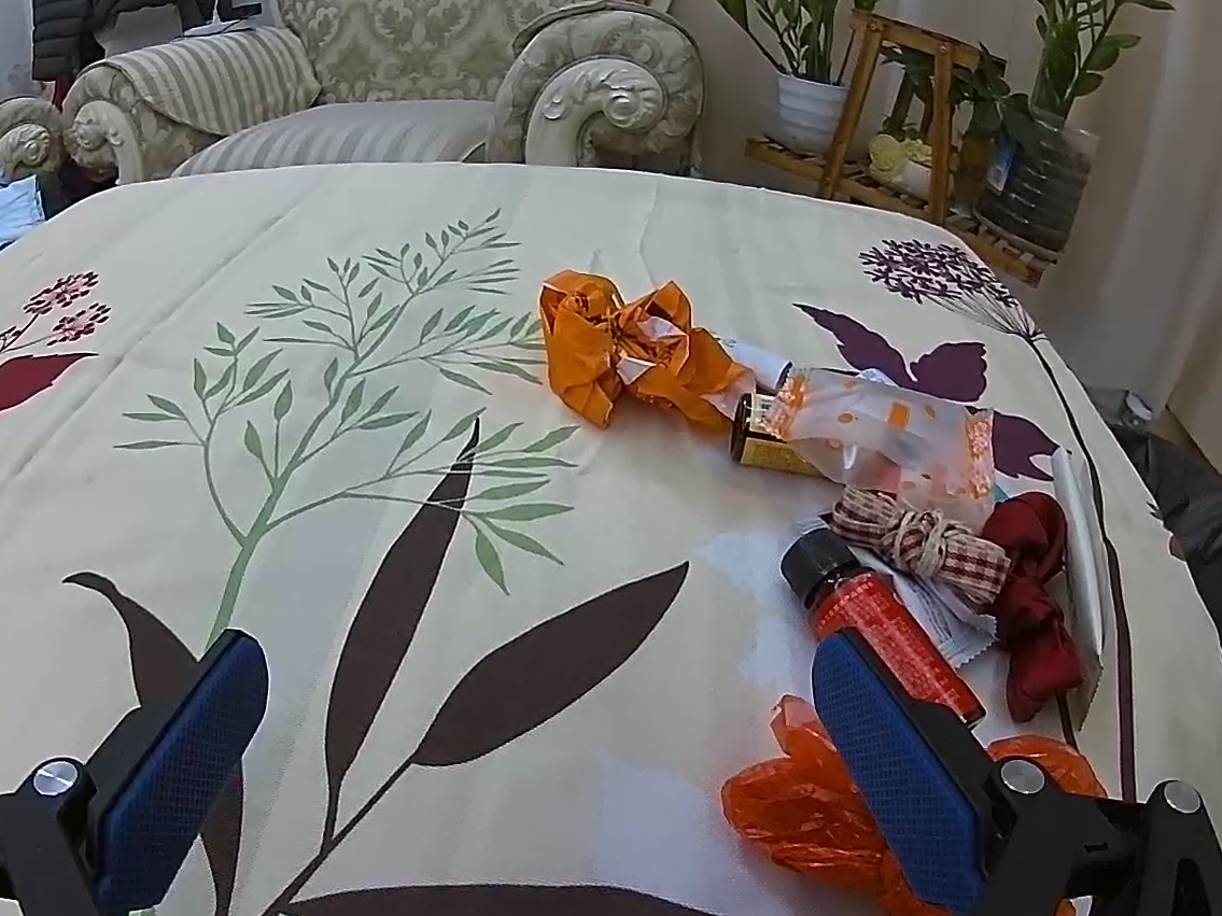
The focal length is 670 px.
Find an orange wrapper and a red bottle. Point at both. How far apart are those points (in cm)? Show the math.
Orange wrapper: pixel (607, 347), depth ~ 22.4 cm
Red bottle: pixel (841, 594), depth ~ 15.5 cm
Offset in the image plane ~ 9.0 cm
Depth offset = 22.4 - 15.5 = 6.9 cm
Straight-line distance = sqrt(offset in the image plane**2 + depth offset**2) = sqrt(9.0**2 + 6.9**2) = 11.3 cm
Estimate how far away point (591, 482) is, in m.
0.214
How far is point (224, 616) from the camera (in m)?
0.169
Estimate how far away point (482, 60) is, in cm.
138.4
